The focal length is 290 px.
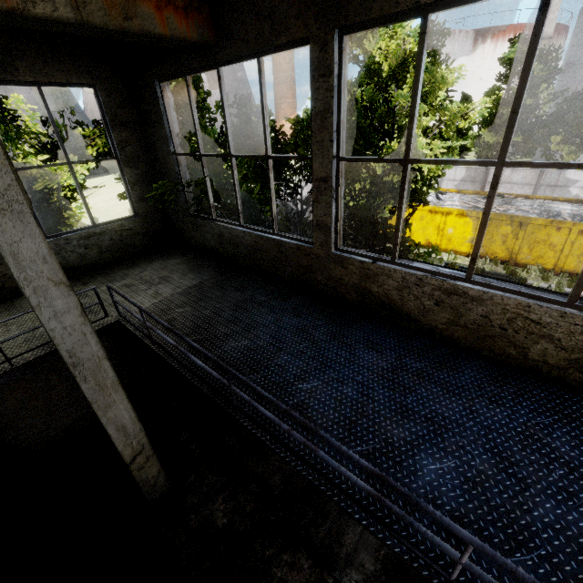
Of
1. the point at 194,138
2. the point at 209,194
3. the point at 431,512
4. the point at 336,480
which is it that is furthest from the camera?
the point at 194,138

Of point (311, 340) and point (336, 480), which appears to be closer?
point (336, 480)

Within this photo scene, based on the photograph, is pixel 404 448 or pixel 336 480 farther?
pixel 404 448

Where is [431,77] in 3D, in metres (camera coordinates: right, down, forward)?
(4.19, -6.39, 8.73)

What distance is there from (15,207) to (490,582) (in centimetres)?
510

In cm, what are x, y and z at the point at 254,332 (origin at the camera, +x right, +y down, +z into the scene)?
(-55, 62, 437)

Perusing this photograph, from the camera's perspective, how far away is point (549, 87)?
18250mm

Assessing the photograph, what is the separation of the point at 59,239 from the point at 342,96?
19.9ft

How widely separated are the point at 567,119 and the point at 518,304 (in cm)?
2361

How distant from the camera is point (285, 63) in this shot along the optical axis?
186ft

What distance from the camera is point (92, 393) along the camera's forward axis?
14.5 feet

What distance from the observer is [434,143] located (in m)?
9.55

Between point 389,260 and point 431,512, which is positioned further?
point 389,260

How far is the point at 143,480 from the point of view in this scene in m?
5.66

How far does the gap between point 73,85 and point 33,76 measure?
614mm

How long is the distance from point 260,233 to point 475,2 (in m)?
3.95

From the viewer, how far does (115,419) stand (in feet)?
15.8

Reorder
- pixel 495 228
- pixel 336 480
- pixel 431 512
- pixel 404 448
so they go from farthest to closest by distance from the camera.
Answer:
pixel 495 228 → pixel 404 448 → pixel 336 480 → pixel 431 512

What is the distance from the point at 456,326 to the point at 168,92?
22.1ft

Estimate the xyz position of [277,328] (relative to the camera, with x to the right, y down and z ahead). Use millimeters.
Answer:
(-215, 561, 4434)

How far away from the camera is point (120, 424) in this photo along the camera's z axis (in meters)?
4.94

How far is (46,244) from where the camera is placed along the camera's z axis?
3490 millimetres

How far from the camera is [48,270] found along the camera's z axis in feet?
11.7
